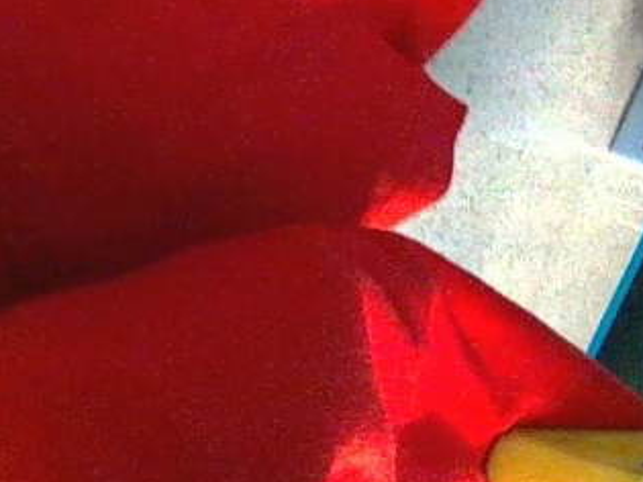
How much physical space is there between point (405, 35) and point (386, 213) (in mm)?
58

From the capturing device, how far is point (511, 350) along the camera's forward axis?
0.203 meters

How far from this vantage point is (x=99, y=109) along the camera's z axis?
0.591 feet

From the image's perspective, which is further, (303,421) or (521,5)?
(521,5)

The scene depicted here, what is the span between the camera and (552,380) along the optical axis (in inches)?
8.15

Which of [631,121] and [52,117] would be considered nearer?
[52,117]

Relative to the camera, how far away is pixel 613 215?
584mm

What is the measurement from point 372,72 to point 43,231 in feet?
0.385

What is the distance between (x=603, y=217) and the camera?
0.568 metres

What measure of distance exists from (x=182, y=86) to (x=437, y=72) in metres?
0.141

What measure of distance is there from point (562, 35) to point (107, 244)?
27.7 centimetres

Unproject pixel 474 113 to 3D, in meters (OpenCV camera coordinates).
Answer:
(0.065, -0.055, 0.352)

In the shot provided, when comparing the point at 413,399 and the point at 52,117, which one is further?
the point at 413,399

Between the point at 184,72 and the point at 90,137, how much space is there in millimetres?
31

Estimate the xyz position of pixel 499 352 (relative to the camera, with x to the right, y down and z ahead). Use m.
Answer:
(0.043, 0.028, 0.203)

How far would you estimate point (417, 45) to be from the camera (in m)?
0.259

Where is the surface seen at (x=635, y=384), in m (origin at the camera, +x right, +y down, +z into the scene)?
(0.280, 0.129, 0.750)

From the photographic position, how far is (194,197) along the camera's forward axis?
21.1cm

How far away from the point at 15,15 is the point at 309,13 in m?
0.090

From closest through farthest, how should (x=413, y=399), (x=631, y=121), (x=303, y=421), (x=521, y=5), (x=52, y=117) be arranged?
(x=303, y=421) → (x=52, y=117) → (x=413, y=399) → (x=521, y=5) → (x=631, y=121)

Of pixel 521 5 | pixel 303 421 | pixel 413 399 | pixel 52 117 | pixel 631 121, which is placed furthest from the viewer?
pixel 631 121

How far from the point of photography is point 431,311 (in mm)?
189

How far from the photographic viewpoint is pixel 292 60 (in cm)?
22.5
